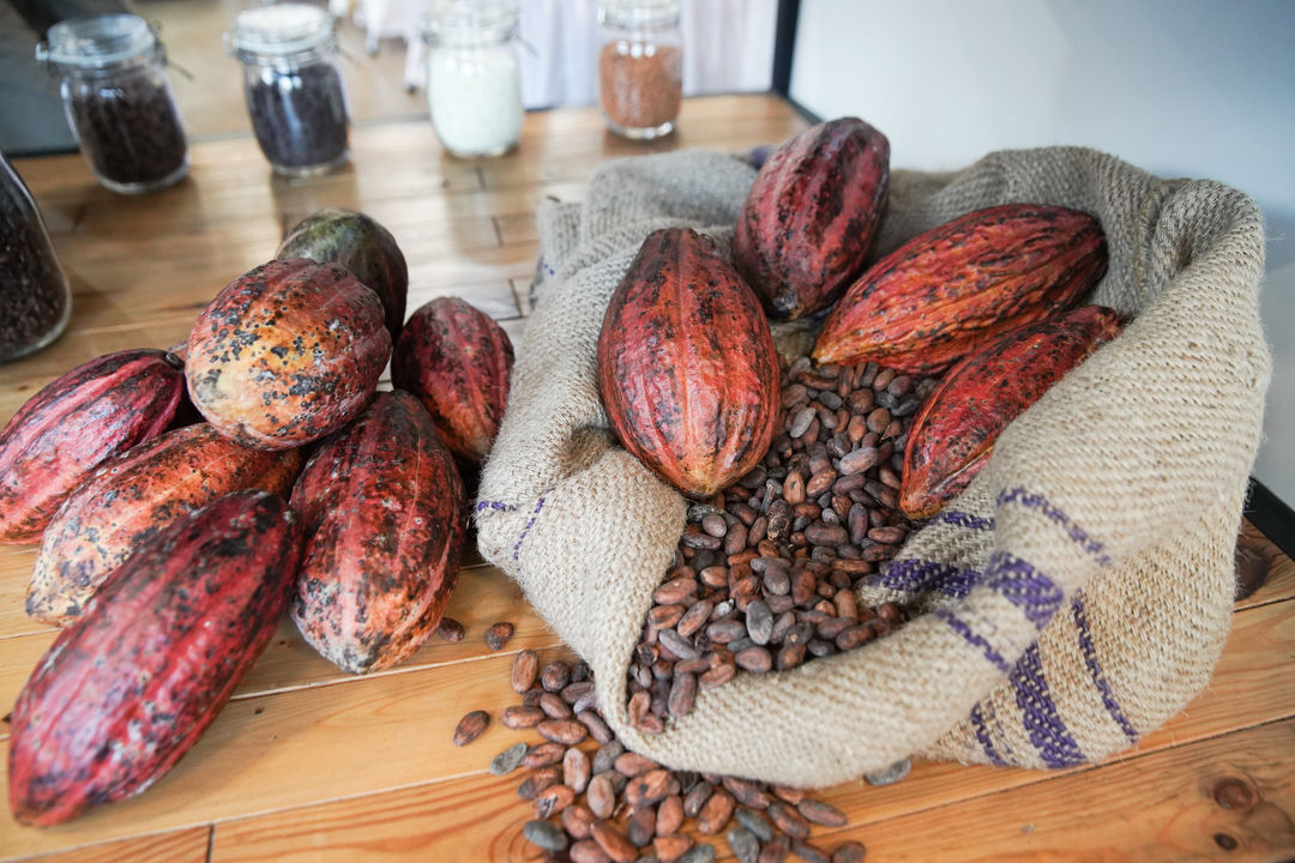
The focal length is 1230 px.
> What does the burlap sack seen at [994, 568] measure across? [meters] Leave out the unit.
0.382
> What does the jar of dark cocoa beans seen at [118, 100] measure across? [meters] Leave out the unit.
0.095
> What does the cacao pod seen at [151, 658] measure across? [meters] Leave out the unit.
0.075
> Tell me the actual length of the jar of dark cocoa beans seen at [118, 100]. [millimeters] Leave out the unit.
165
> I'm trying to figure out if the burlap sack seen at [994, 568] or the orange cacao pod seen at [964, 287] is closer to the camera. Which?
burlap sack
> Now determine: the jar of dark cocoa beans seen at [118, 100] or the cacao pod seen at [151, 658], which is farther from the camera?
jar of dark cocoa beans
